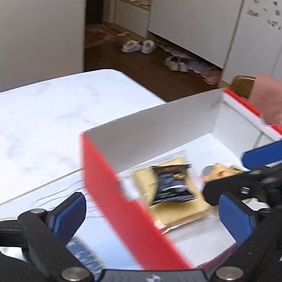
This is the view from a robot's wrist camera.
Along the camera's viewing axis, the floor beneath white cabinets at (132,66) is two hundred thirty-three centimetres out.
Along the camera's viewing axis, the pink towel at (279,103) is sixty-five centimetres out.
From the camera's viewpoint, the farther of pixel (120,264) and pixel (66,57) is pixel (66,57).
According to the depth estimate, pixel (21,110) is fifty centimetres from the camera.
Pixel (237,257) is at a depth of seven centimetres.
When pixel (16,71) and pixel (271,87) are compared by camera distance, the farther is pixel (16,71).
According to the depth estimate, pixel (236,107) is forty-four centimetres from the camera.
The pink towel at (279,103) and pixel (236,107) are thirty centimetres apart.
